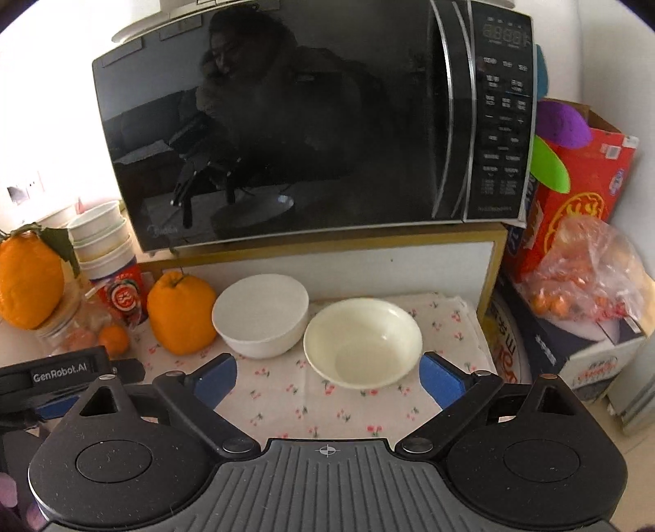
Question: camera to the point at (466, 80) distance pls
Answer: Approximately 18.9 centimetres.

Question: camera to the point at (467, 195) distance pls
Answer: Approximately 28.0 centimetres.

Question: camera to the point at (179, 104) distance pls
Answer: Approximately 22.2 centimetres.

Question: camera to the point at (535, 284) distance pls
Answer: Approximately 45.7 centimetres.

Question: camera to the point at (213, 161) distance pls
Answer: Approximately 26.1 centimetres.

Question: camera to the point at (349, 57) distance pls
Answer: Approximately 21.3 centimetres.

